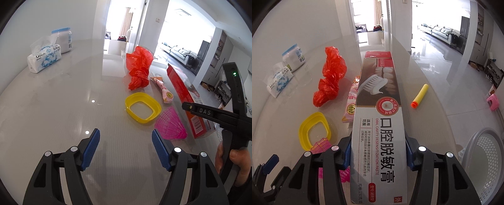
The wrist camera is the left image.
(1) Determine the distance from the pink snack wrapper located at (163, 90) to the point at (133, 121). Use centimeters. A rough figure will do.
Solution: Somewhere around 13cm.
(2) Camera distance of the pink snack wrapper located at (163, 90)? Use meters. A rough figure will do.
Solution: It's roughly 0.24m from the lens.
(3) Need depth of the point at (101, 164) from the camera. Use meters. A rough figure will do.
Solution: 0.12m.
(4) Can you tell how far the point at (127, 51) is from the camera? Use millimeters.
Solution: Maybe 561mm.
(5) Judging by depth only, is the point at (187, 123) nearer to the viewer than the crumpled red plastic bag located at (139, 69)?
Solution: Yep.
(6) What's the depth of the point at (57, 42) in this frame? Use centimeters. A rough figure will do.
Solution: Its depth is about 34cm.
